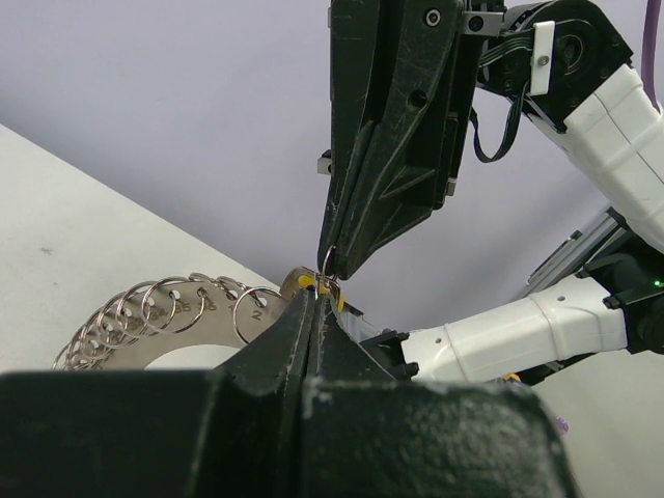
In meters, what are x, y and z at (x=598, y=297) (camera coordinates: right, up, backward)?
(0.240, -0.039, -0.361)

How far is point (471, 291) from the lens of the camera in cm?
71.0

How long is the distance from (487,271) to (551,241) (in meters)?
0.11

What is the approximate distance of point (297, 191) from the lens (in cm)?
65.0

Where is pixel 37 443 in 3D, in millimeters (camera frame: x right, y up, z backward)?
(-22, -14, -30)

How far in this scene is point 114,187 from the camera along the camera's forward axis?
65.5cm

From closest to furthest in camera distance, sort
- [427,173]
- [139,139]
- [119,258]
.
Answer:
1. [427,173]
2. [119,258]
3. [139,139]

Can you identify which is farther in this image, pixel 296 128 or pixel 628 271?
pixel 296 128

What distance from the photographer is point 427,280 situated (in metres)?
0.71

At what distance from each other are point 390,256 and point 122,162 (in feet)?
1.50

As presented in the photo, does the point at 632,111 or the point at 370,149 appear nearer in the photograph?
the point at 370,149

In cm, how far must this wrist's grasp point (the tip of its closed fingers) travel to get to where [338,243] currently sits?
2.8

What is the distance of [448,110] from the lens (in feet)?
0.62

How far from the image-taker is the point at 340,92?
0.589 feet

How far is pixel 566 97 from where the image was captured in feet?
0.85

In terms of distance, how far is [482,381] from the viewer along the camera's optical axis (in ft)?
1.26

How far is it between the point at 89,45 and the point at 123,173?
0.604 feet

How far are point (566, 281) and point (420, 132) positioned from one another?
27.9cm

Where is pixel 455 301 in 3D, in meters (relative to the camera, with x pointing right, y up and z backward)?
(0.223, -0.085, -0.722)

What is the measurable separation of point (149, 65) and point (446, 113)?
0.54m

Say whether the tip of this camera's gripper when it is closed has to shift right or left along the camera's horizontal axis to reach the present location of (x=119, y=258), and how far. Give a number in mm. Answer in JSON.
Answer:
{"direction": "left", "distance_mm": 253}

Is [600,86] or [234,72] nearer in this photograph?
[600,86]

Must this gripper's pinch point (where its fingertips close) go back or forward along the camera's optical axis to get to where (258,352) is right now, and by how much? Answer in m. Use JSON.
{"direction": "back", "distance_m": 0.061}

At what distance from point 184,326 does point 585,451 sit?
8.014ft

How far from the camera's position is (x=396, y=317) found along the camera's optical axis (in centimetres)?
74.3

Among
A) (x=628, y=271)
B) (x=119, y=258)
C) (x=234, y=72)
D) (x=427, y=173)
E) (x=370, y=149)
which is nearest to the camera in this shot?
(x=370, y=149)

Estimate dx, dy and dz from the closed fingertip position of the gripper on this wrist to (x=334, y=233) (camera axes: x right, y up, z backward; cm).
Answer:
(0.7, 2.5, -1.9)
